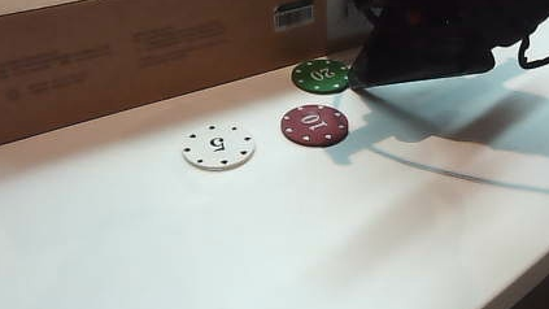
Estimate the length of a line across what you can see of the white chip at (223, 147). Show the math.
Real size ~ 3.8 cm
Endpoints: (182, 147), (255, 147)
Size in the image = 255 - 182 = 73 px
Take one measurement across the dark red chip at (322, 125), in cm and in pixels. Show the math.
Real size ~ 3.7 cm
Endpoints: (282, 125), (348, 125)
Size in the image = 348 - 282 = 66 px
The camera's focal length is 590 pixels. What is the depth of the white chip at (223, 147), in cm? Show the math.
Depth = focal length * real size / size in the image = 590 * 3.8 / 73 = 30.7 cm
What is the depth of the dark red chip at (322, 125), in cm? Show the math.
Depth = focal length * real size / size in the image = 590 * 3.7 / 66 = 33.1 cm
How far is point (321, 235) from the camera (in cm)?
27.0
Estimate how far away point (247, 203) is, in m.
0.283
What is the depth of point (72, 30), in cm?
29.6
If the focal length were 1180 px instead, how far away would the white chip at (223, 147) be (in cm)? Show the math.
Depth = focal length * real size / size in the image = 1180 * 3.8 / 73 = 61.4 cm
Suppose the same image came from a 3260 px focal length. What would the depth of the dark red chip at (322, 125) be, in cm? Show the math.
Depth = focal length * real size / size in the image = 3260 * 3.7 / 66 = 182.8 cm
